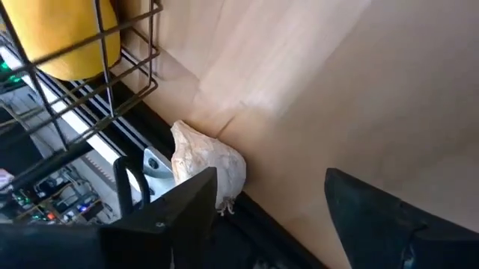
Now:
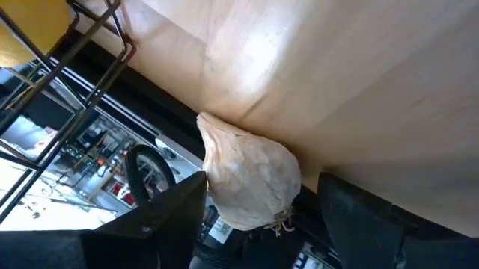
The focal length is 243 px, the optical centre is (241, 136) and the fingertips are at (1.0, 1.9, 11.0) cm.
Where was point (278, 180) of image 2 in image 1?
[233, 169]
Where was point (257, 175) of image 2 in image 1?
[220, 162]
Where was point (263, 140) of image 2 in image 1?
[227, 146]
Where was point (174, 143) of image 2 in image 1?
[158, 152]
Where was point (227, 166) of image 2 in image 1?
[199, 152]
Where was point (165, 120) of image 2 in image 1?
[155, 138]
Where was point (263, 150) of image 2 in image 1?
[227, 149]
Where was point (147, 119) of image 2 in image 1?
[143, 134]
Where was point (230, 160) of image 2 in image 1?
[202, 149]
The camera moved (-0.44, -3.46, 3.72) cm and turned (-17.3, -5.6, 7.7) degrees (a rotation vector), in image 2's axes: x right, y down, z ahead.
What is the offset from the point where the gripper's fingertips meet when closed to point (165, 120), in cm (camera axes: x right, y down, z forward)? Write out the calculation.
Match in image 1: (155, 138)
Lens distortion: small
Without the rotation = (155, 138) rotated by (17.3, 5.6, -7.7) degrees = (174, 74)
Disparity in y = 74 - 120 = -46 px
Pixels from centre = 74 - 136 = -62 px
Depth = (focal length * move down - pixels from centre * move ahead) / disparity = (243 * (-3.46) - (-62) * 3.72) / (-46) = (-840.78 - (-230.64)) / (-46) = -610.14 / (-46) = 13.3 cm
Right of the camera = (x - centre x) * depth / focal length = (165 - 241) * 13.3 / 243 = -4.2 cm
Down from the camera = (y - centre y) * depth / focal length = (120 - 136) * 13.3 / 243 = -0.9 cm
From the fingertips = (right, down, depth) - fingertips = (-4.2, -0.9, 13.3) - (1.0, 1.9, 11.0) = (-5.2, -2.8, 2.3) cm
Between the fingers? no
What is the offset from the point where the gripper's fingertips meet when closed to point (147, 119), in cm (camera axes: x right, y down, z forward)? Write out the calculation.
Match in image 1: (143, 134)
Lens distortion: small
Without the rotation = (143, 134) rotated by (17.3, 5.6, -7.7) degrees = (162, 72)
Disparity in y = 72 - 119 = -47 px
Pixels from centre = 72 - 136 = -64 px
Depth = (focal length * move down - pixels from centre * move ahead) / disparity = (243 * (-3.46) - (-64) * 3.72) / (-47) = (-840.78 - (-238.08)) / (-47) = -602.7 / (-47) = 12.8 cm
Right of the camera = (x - centre x) * depth / focal length = (147 - 241) * 12.8 / 243 = -5.0 cm
Down from the camera = (y - centre y) * depth / focal length = (119 - 136) * 12.8 / 243 = -0.9 cm
From the fingertips = (right, down, depth) - fingertips = (-5.0, -0.9, 12.8) - (1.0, 1.9, 11.0) = (-6.0, -2.8, 1.8) cm
Between the fingers? no
